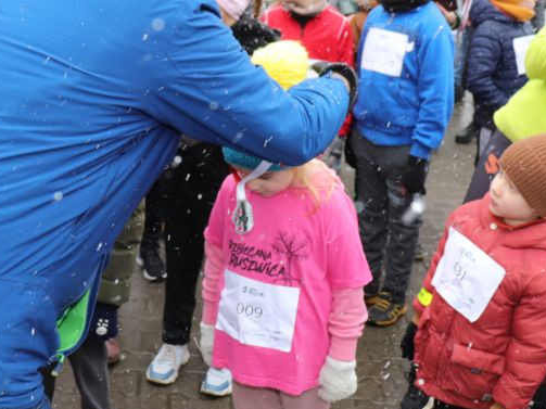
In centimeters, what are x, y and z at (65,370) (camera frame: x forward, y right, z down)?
(399, -103, 82)

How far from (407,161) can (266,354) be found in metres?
1.97

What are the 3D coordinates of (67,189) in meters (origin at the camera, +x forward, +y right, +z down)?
(1.66, -0.43, -0.03)

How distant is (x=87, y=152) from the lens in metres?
1.67

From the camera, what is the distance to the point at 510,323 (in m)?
2.77

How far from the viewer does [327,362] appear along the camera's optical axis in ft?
8.87

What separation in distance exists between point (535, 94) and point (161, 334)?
7.46ft

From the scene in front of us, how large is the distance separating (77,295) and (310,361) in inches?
42.9

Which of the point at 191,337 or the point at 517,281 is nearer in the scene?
the point at 517,281

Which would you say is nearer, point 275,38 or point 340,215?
point 340,215

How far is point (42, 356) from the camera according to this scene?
1764 millimetres

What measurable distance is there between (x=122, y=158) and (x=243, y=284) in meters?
1.06

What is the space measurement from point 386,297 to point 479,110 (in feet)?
6.19

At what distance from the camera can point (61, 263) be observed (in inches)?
66.9

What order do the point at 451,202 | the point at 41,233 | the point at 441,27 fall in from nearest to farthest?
the point at 41,233, the point at 441,27, the point at 451,202

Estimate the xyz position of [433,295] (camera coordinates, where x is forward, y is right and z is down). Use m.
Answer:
(2.99, 0.59, 0.33)

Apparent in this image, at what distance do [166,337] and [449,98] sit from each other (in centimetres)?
190

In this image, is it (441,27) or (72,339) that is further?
(441,27)

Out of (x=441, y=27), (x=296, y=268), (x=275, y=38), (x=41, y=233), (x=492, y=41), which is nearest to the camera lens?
(x=41, y=233)

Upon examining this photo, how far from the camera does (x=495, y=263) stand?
2.74 metres

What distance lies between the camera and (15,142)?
161cm

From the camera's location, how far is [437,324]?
293 centimetres

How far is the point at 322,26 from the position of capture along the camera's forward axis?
4.42 m
